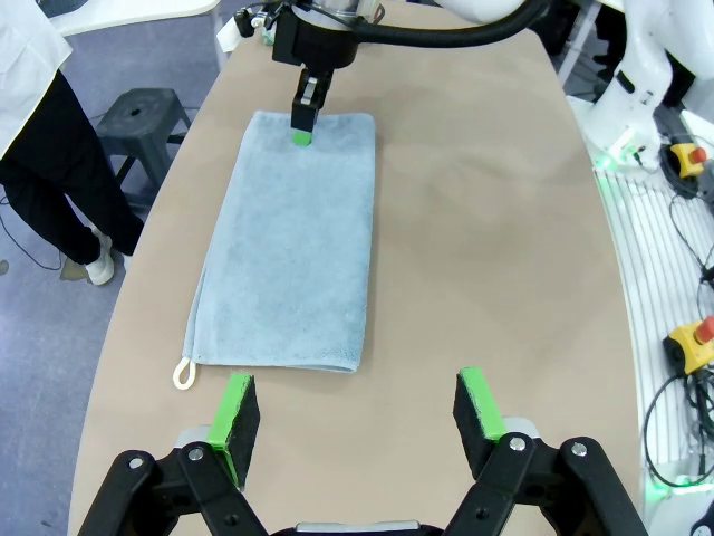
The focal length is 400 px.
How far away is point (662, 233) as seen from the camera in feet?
2.211

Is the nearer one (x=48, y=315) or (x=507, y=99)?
(x=507, y=99)

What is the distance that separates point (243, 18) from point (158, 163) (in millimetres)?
1057

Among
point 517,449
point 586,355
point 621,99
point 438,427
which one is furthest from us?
point 621,99

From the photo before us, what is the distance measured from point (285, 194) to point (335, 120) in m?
0.147

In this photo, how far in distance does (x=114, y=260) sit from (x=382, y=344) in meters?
1.399

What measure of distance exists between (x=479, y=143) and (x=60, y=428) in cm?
152.2

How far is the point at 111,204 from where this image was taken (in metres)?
0.995

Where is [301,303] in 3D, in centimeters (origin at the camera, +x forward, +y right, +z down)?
(40.5, -5.5, 2.8)

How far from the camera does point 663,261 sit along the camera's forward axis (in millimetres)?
642

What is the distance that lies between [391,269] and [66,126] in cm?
81.1

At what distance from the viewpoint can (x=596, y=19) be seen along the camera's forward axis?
156.2 cm

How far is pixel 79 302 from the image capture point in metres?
1.301

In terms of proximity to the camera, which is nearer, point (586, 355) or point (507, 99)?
point (586, 355)

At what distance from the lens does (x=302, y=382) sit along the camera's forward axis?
1.212 feet

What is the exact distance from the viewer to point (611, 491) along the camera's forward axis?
0.232ft

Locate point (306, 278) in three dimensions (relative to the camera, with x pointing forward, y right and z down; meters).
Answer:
(0.417, -0.052, 0.003)

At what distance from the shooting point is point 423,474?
33.6 cm

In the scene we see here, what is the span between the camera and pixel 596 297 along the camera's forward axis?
1.419 feet

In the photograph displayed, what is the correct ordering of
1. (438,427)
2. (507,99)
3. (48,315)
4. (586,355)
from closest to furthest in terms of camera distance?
(438,427), (586,355), (507,99), (48,315)

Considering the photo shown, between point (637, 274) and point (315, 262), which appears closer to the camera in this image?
point (315, 262)

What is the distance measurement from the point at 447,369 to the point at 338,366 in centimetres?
10.7

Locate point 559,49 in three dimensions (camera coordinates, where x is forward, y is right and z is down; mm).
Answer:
(2006, 1260, -1399)
